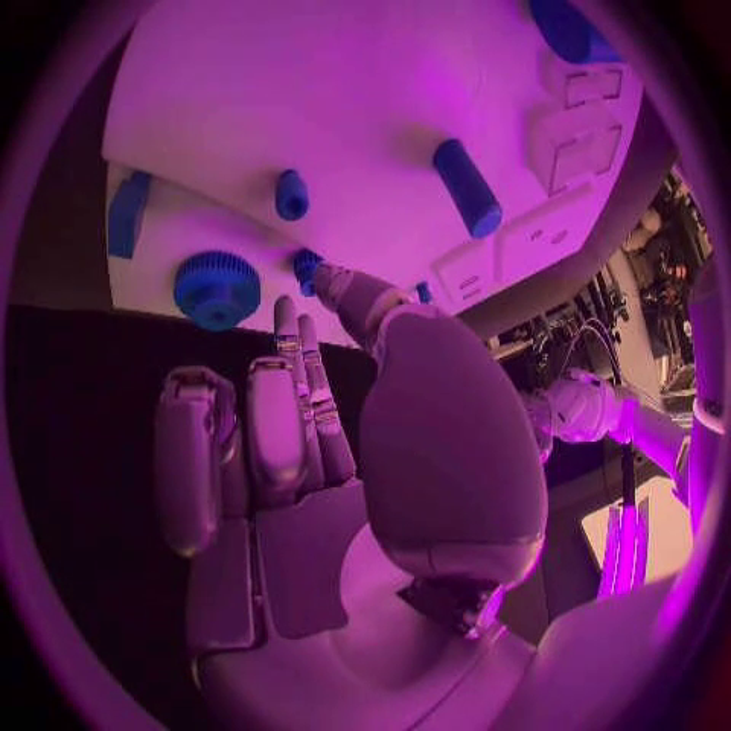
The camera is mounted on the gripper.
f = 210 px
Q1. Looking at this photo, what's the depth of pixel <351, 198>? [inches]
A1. 3.5 inches

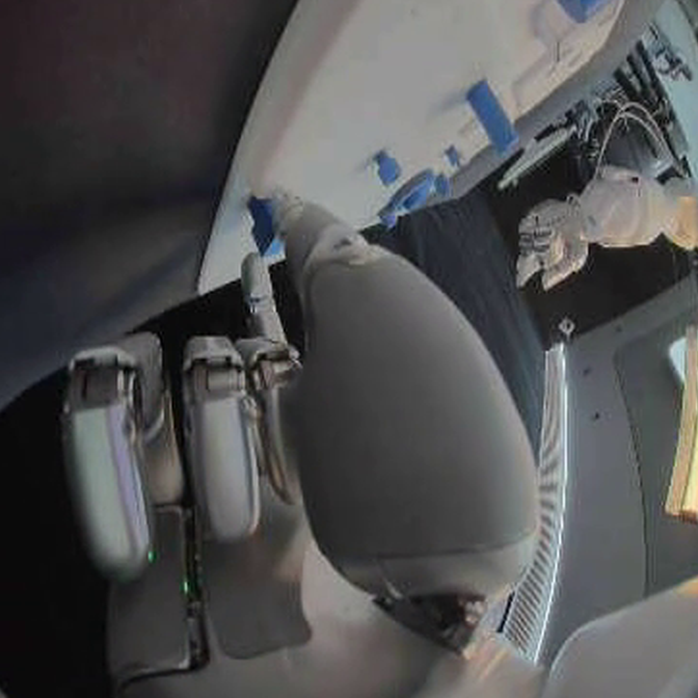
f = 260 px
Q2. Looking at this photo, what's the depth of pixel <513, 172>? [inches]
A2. 51.4 inches

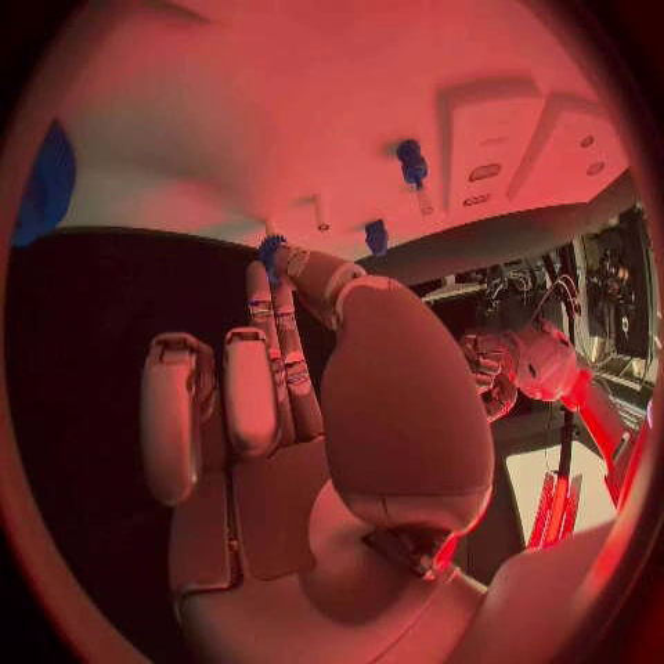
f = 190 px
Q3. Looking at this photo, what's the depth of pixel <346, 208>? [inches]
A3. 5.2 inches

